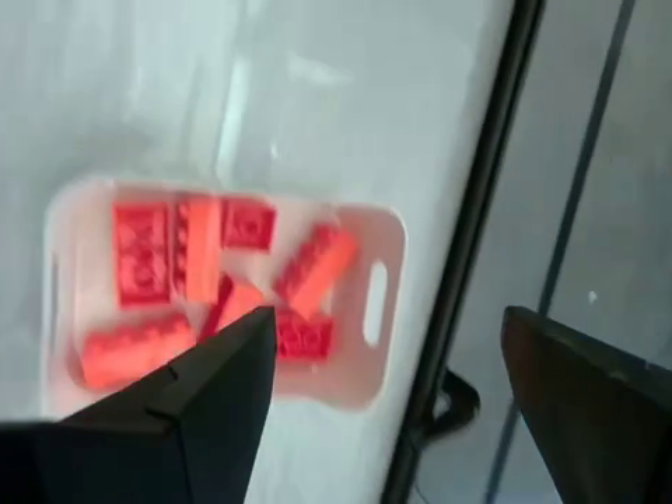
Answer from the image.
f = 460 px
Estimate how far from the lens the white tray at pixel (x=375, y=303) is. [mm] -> About 333mm.
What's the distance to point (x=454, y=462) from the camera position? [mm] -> About 1605mm.
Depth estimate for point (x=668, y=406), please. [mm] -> About 60mm.
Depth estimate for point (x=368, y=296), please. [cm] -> About 32.9cm.
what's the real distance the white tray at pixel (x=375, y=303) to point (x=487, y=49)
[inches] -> About 9.5in.
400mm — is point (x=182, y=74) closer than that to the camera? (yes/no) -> Yes.
